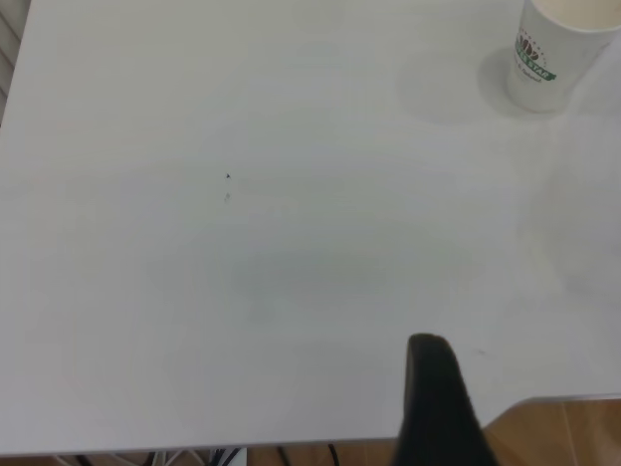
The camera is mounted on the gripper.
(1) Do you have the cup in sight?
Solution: Yes
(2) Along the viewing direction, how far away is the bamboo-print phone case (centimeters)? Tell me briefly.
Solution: I don't see any bamboo-print phone case in this image.
